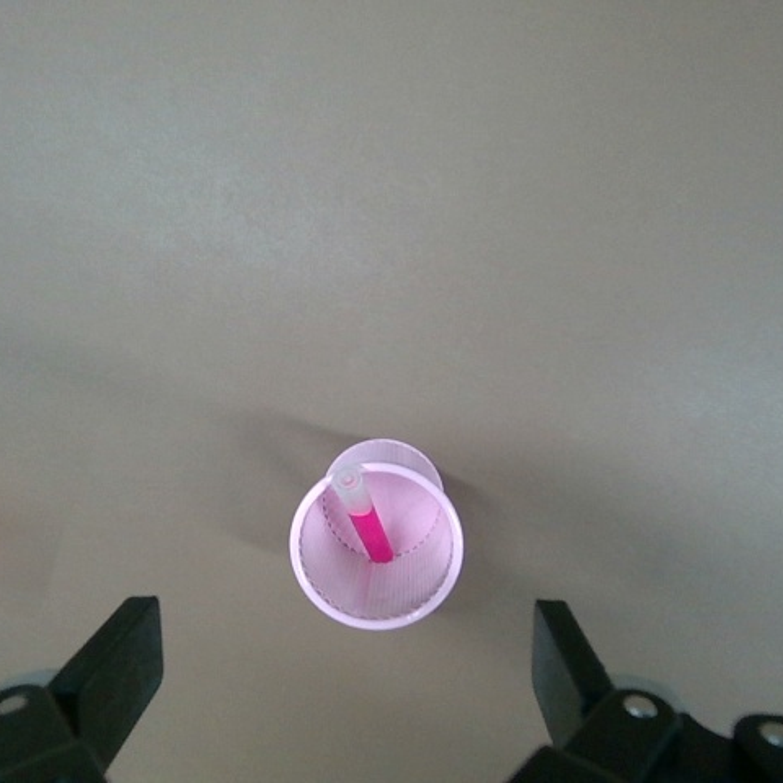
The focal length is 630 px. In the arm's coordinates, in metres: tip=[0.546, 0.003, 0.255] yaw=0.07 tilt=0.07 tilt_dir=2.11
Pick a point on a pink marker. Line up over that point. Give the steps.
Pink marker: pixel (348, 485)
Spot straight below the gripper: (385, 484)
Offset right in the picture ≈ -0.014 m
Offset up in the picture ≈ 0.016 m
Picture right, in the arm's axes = (cos(yaw), sin(yaw)) = (cos(0.07), sin(0.07)) = (0.998, 0.070)
Picture up, in the arm's axes = (-sin(yaw), cos(yaw)) = (-0.070, 0.998)
Move = offset right × picture right + offset up × picture up = -0.014 × (0.998, 0.070) + 0.016 × (-0.070, 0.998) = (-0.015, 0.015) m
New position = tip + move = (0.546, 0.003) + (-0.015, 0.015) = (0.531, 0.018) m
Distance to move = √((-0.015)² + 0.015²) = 0.021 m
Lined up before the move (within 0.02 m)? 0.021 ≥ 0.02, so no
